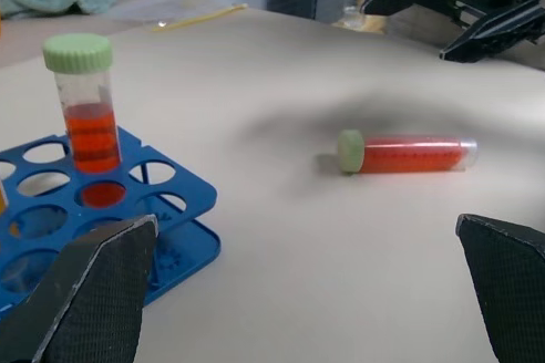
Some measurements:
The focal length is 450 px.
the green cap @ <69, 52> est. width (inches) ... 1.3
